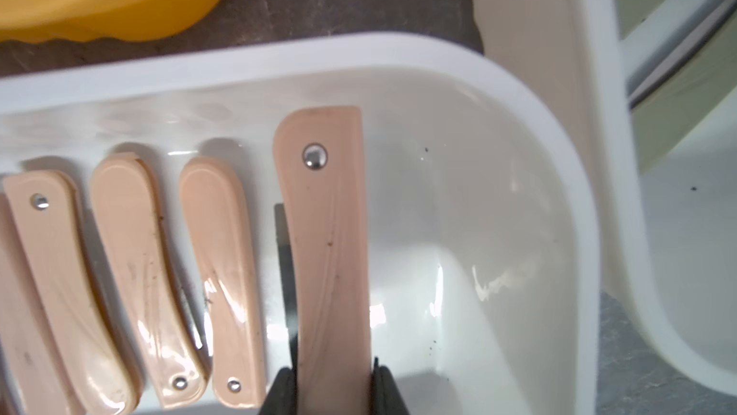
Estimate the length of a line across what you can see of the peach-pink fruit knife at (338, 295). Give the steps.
Physical size ≈ 1.9 cm
Edges: (296, 298), (369, 293)
Apparent size = √((369 − 296)² + (298 − 293)²) = 73 px
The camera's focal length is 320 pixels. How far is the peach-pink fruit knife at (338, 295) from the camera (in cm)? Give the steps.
Distance from the camera = focal length × physical size / apparent size = 320 × 1.9 / 73 = 8.3 cm
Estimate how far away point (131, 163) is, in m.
0.117
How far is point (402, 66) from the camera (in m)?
0.064
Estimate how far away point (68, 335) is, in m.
0.128
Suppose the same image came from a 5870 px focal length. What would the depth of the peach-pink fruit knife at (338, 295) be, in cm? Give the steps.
Distance from the camera = focal length × physical size / apparent size = 5870 × 1.9 / 73 = 152.8 cm
